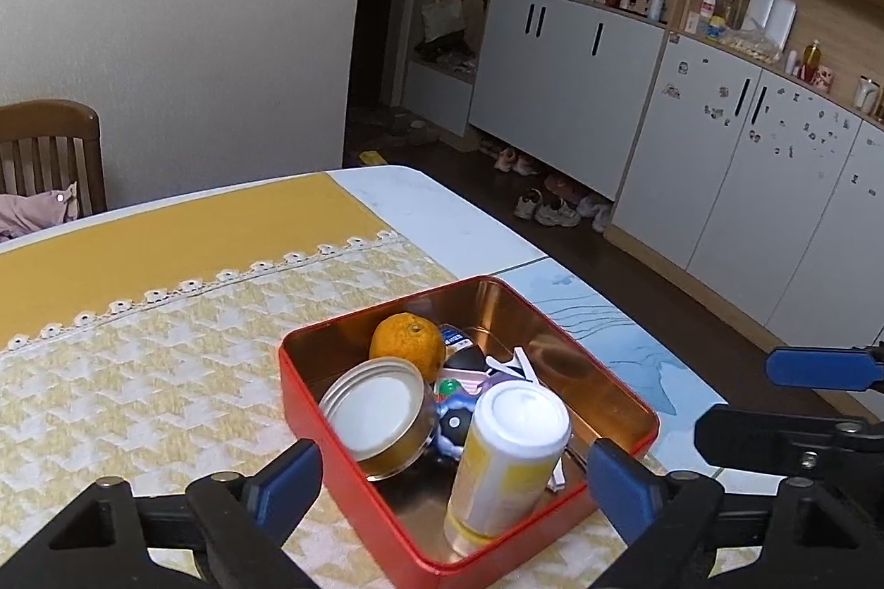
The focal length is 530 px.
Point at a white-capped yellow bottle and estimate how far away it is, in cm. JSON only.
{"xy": [507, 466], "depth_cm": 22.7}
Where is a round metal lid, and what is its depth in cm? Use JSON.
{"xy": [377, 416], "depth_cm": 30.3}
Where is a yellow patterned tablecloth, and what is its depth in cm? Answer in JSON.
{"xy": [107, 375], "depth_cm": 34.1}
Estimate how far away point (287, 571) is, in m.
0.067
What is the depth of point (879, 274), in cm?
137.9
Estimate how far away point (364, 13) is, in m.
2.707
